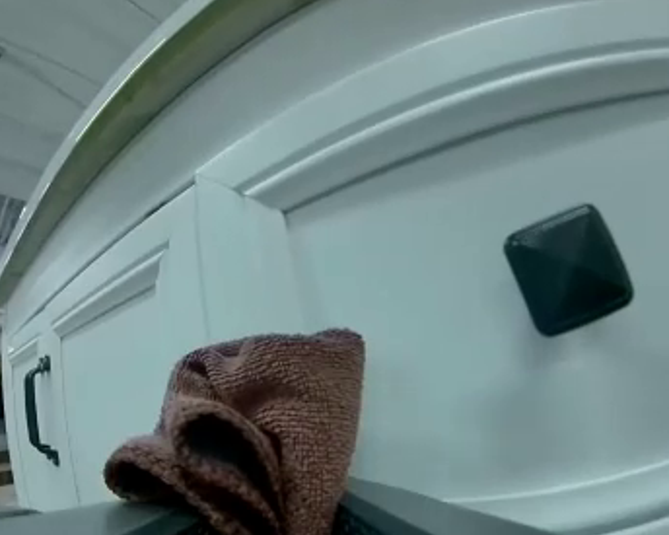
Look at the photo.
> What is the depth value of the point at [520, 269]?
7.8 centimetres
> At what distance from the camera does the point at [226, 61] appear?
18.7 centimetres
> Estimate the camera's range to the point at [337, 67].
14.2 centimetres
